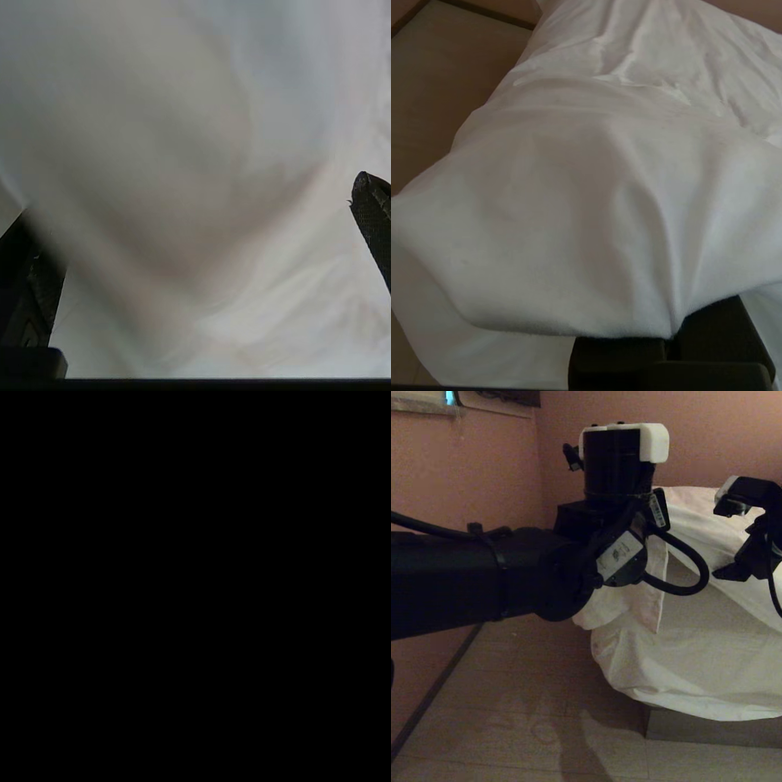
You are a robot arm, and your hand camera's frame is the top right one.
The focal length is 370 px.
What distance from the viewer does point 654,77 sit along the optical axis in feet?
2.638

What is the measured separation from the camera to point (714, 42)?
1163mm

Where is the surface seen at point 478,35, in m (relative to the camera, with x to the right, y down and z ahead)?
(-0.584, -0.872, 2.081)

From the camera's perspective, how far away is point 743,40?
1329mm

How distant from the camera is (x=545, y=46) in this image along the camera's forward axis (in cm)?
86.4

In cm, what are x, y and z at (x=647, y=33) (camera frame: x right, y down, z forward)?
(17.1, -44.5, 101.4)

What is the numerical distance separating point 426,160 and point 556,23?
0.675 metres

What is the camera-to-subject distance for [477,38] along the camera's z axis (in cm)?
205.6

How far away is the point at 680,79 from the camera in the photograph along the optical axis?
2.819ft

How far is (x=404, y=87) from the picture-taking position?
158.7cm

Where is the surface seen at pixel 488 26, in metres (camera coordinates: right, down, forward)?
(-0.556, -0.976, 2.199)

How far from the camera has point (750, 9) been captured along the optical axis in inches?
87.69

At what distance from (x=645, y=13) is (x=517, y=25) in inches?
55.43

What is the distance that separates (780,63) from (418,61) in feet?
4.990

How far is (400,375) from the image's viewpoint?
84.0cm

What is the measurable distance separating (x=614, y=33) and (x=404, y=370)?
0.942 metres

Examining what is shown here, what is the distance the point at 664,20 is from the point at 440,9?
153.4cm

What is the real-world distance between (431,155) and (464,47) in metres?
0.864
